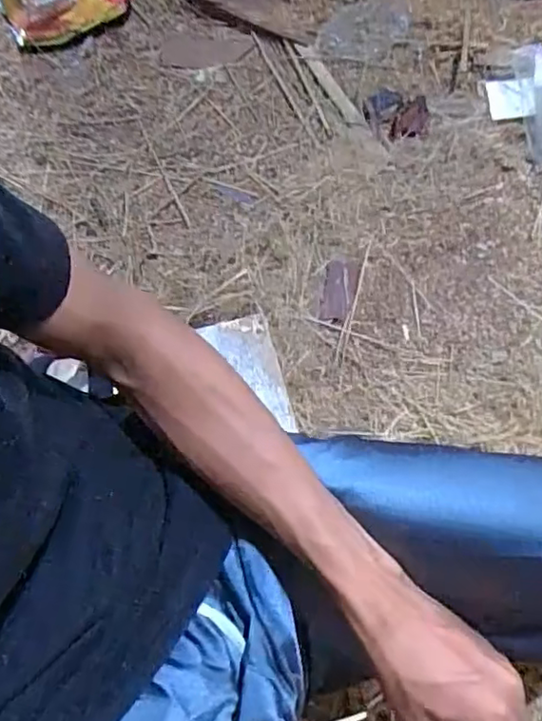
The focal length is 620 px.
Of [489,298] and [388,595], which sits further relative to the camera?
[489,298]

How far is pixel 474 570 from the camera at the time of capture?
37.9 cm

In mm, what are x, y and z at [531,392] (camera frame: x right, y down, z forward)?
(337, 41, 803)

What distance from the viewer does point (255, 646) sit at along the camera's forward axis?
1.397ft

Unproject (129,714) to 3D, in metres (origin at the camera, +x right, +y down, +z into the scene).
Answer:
(-0.081, 0.204, 0.368)

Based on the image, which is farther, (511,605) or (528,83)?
(528,83)

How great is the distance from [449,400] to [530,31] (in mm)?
630

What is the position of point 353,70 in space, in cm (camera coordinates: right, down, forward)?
(13.4, -47.3, 98.7)

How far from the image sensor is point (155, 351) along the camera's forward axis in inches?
15.37

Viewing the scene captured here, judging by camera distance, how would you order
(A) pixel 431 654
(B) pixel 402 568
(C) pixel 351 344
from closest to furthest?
(A) pixel 431 654
(B) pixel 402 568
(C) pixel 351 344

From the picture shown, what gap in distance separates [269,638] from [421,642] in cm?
10.9

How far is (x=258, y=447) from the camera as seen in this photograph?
405 mm

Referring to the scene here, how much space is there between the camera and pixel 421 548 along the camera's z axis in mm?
395

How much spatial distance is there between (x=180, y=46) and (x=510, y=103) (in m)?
0.536

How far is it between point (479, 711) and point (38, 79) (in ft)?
3.295

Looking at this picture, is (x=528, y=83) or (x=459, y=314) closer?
(x=459, y=314)

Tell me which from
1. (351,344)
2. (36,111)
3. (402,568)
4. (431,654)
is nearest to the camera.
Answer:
(431,654)

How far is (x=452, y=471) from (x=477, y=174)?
2.152 ft

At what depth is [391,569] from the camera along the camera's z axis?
0.398 meters

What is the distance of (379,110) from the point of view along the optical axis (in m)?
0.966

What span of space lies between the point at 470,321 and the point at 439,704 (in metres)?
0.589

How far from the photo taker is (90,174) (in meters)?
0.911

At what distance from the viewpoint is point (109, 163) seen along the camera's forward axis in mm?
920
